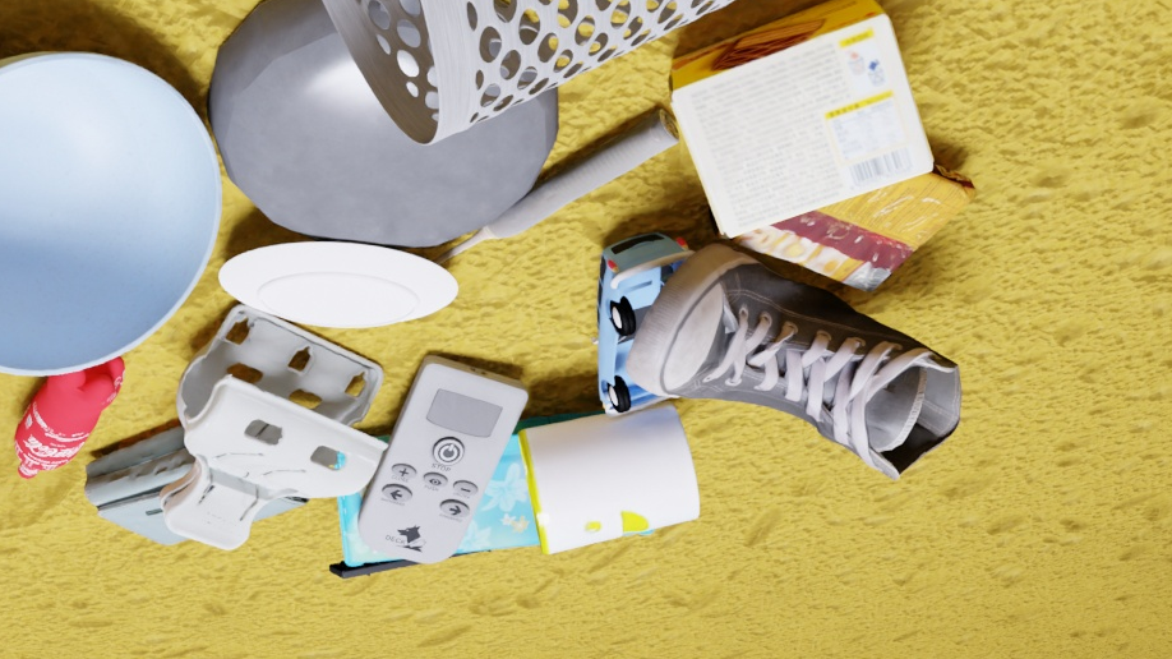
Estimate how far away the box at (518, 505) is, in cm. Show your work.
Edge pixels: (342, 533), (692, 458)
Actual size parallel to the image plane ~ 26.6 cm
Size in the image = sqrt((692 - 342)**2 + (533 - 458)**2) = 358 px
Focal length ~ 1170 px
Depth = focal length * actual size / size in the image = 1170 * 26.6 / 358 = 86.9 cm
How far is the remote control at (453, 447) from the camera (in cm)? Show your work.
Edge pixels: (479, 370), (392, 557)
Actual size parallel to the image plane ~ 14.0 cm
Size in the image = sqrt((479 - 392)**2 + (557 - 370)**2) = 206 px
Depth = focal length * actual size / size in the image = 1170 * 14.0 / 206 = 79.5 cm
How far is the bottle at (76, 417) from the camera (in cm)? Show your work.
Edge pixels: (111, 360), (31, 477)
Actual size parallel to the image plane ~ 9.0 cm
Size in the image = sqrt((111 - 31)**2 + (477 - 360)**2) = 142 px
Depth = focal length * actual size / size in the image = 1170 * 9.0 / 142 = 74.2 cm
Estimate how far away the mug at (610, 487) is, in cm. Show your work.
Edge pixels: (529, 491), (692, 456)
Actual size parallel to the image plane ~ 11.1 cm
Size in the image = sqrt((692 - 529)**2 + (491 - 456)**2) = 167 px
Depth = focal length * actual size / size in the image = 1170 * 11.1 / 167 = 77.8 cm
